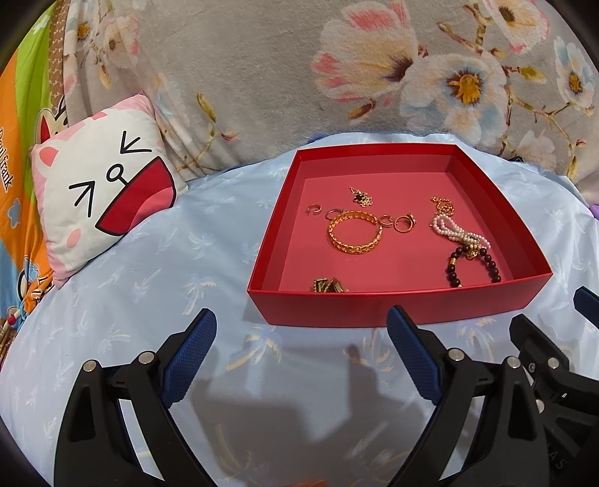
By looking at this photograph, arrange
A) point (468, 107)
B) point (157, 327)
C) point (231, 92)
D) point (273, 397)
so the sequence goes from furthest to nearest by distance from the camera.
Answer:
point (231, 92) > point (468, 107) > point (157, 327) > point (273, 397)

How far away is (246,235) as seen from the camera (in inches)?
10.82

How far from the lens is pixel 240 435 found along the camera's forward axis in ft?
0.338

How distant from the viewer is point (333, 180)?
31.2 cm

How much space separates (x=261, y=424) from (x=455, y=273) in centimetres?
19.1

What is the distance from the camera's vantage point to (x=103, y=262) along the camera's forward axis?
297 mm

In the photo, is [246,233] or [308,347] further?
[246,233]

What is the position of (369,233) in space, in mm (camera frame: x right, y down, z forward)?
(71, -9, 228)

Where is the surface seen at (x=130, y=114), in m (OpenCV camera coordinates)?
(-0.373, -0.284, 0.343)

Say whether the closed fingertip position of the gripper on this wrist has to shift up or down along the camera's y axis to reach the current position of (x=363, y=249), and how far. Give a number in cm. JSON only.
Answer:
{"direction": "up", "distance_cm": 2.9}

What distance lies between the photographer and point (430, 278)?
6.96 inches

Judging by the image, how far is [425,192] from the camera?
0.263m

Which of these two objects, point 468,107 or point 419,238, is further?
point 468,107

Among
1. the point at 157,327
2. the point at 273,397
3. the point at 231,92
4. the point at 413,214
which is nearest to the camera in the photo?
the point at 273,397

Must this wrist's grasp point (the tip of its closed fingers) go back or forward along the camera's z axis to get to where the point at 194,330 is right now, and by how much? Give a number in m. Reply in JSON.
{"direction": "back", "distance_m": 0.047}

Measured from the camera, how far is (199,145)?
0.440 meters

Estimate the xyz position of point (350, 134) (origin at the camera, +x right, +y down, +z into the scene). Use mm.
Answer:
(90, -190, 363)

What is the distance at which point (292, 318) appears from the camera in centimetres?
16.1

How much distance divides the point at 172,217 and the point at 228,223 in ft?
0.396

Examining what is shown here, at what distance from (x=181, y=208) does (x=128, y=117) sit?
0.276 metres

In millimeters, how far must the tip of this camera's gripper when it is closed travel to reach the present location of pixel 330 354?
50

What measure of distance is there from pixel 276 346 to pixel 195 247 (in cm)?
18.1

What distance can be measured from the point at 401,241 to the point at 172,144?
0.531 m

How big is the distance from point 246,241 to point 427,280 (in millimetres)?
198

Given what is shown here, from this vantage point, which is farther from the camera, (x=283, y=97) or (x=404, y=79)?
(x=283, y=97)

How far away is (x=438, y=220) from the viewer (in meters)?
0.216

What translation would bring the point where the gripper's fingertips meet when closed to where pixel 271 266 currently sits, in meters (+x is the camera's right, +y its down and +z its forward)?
(-0.023, -0.016, 0.058)
